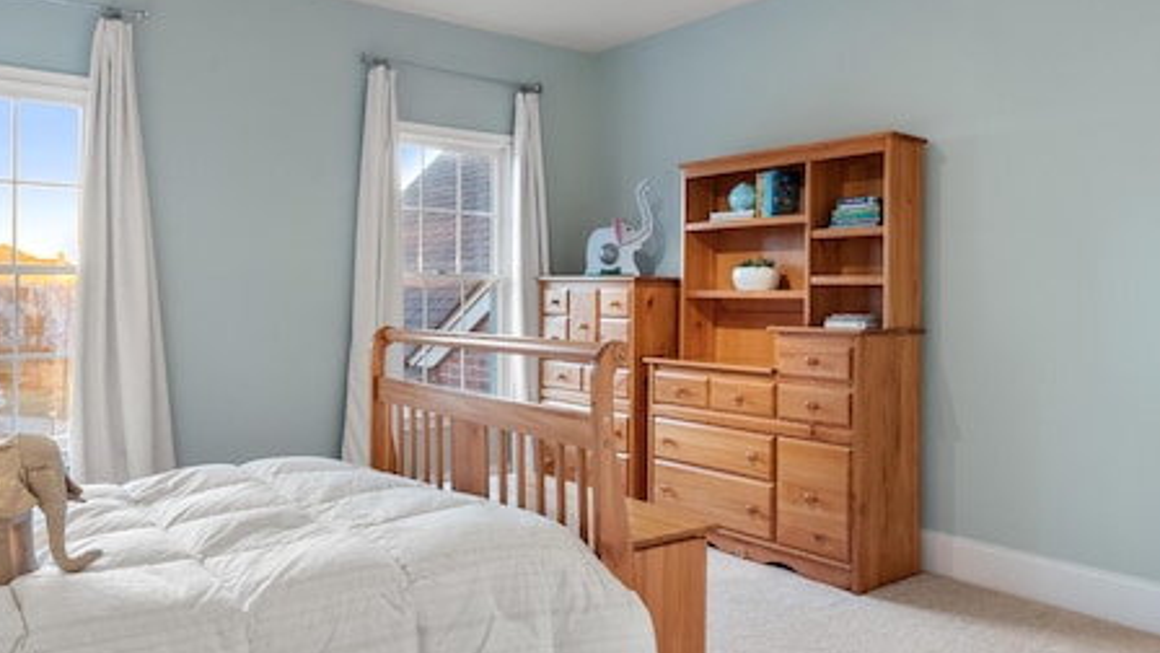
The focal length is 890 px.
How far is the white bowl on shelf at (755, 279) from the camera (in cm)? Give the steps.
Endpoints: (731, 279), (779, 279)
Real size ≈ 23.6 cm
Apparent size = 779 - 731 = 48 px
Distance from the camera = focal length * real size / apparent size = 890 * 23.6 / 48 = 437.6 cm
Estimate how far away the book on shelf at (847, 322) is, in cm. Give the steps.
Endpoints: (822, 321), (879, 323)
Real size ≈ 24.4 cm
Apparent size = sqrt((879 - 822)^2 + (323 - 321)^2) = 57 px
Distance from the camera = focal length * real size / apparent size = 890 * 24.4 / 57 = 381.0 cm
